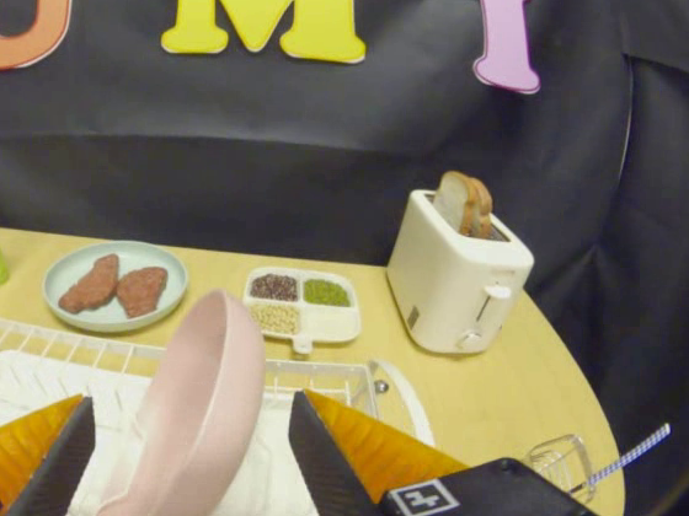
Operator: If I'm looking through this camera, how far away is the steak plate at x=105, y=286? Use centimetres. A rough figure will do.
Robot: Around 46 cm.
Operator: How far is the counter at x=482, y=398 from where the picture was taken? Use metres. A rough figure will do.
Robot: Estimated at 0.46 m.
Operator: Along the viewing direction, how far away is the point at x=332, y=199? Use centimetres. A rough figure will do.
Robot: It's 73 cm away.
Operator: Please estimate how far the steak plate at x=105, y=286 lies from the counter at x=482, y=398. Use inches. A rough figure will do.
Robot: Somewhere around 21 in.
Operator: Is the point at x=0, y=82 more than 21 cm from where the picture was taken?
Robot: Yep
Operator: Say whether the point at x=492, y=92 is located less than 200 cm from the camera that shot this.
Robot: Yep
